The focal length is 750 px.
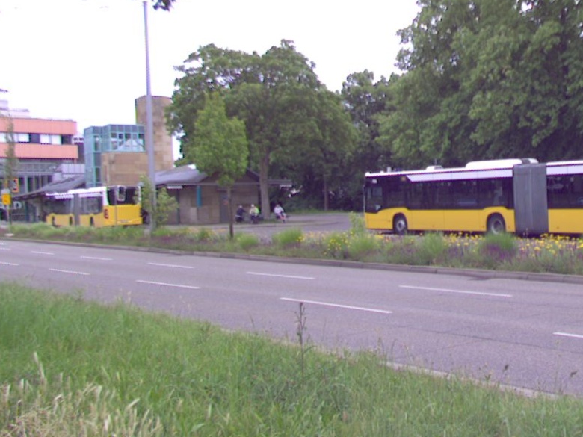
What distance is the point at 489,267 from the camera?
17.7 meters

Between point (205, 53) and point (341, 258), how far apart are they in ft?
120

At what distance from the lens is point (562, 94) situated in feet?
101

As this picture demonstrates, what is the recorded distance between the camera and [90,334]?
27.0 feet

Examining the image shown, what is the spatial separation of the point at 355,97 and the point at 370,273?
56.7 meters

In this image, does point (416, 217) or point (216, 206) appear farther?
point (216, 206)

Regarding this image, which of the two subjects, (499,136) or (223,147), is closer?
(223,147)

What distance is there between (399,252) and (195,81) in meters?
35.3

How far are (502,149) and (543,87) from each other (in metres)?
3.59

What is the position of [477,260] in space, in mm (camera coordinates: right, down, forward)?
(4668, 1033, 18298)

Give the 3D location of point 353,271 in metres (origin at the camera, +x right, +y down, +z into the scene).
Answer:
(1.78, 1.44, 21.04)

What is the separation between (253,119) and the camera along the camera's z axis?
53615mm

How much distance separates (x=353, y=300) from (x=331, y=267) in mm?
9188

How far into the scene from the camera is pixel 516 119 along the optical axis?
111 ft

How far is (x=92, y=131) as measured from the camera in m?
74.2

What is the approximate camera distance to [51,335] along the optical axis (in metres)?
7.93

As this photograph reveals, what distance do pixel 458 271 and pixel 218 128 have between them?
14.1 metres

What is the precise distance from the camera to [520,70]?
3134 cm

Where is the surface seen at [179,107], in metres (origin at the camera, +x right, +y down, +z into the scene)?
(-7.47, -7.46, 54.31)

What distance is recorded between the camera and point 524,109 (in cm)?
3057

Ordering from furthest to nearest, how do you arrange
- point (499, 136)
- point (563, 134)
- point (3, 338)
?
point (499, 136) > point (563, 134) > point (3, 338)

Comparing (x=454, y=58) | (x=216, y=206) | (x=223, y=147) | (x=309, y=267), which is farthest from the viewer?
(x=216, y=206)

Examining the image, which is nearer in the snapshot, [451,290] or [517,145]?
[451,290]
